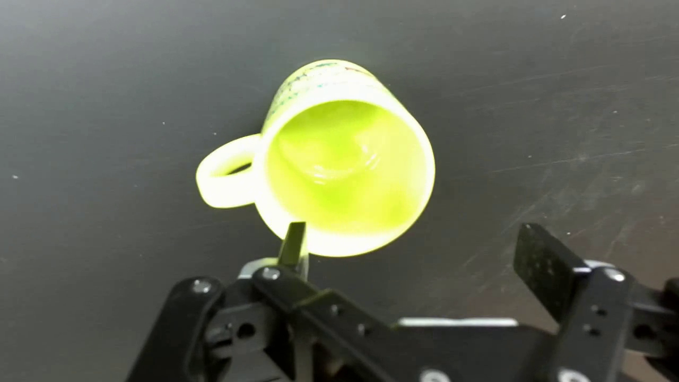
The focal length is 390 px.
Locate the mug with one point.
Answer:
(340,165)

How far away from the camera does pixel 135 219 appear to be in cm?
29.2

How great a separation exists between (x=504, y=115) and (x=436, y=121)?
0.162 ft

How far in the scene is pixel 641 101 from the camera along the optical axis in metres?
0.283

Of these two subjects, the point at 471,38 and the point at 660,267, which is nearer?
the point at 471,38

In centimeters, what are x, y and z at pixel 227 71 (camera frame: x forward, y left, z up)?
(24.9, 7.3, 7.8)

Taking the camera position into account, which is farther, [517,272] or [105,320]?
[105,320]

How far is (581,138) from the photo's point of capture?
0.961 ft

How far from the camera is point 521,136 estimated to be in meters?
0.288

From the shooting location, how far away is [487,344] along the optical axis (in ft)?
0.294

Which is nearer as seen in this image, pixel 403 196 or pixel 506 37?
pixel 403 196

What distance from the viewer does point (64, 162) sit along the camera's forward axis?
26.6 centimetres

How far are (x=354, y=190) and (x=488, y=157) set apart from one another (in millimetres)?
112

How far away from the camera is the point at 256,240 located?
311 millimetres

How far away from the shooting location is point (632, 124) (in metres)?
0.291

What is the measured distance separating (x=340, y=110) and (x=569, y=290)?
0.176 meters

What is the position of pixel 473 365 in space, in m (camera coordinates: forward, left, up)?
(0.083, -0.028, -0.037)

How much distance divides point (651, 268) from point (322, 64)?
1.163 ft
